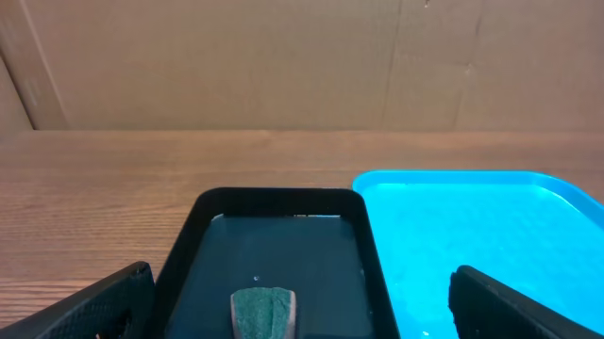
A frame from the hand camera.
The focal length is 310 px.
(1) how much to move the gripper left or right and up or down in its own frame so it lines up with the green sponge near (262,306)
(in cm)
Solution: Move the gripper 3.1 centimetres left and 12.8 centimetres down.
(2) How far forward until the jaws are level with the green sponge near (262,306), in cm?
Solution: Around 9.6 centimetres to go.
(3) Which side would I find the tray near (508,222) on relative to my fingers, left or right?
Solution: Right!
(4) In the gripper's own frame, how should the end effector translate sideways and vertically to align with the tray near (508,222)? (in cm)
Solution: Aligning the claw with the tray near (508,222) in the gripper frame takes 24.6 centimetres right and 14.4 centimetres down.
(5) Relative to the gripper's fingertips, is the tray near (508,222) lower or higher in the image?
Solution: In the image, the tray near (508,222) appears higher than the gripper's fingertips.
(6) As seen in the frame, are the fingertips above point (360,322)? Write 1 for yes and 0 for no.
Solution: 1.
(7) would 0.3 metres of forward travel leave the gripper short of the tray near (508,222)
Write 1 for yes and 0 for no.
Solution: 0
